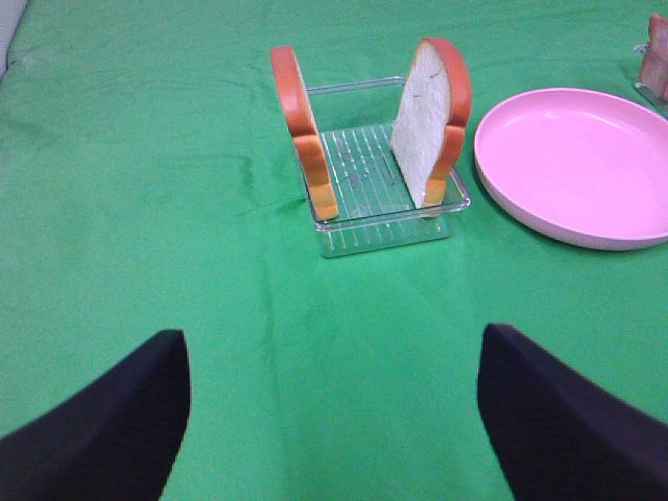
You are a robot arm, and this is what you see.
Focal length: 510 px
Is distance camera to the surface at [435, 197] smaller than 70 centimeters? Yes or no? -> Yes
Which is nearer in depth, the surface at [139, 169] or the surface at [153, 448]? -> The surface at [153, 448]
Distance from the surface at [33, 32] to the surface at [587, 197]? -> 72.3 centimeters
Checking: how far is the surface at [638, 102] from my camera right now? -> 59.2 centimeters
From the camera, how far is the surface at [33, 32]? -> 70.9 centimeters
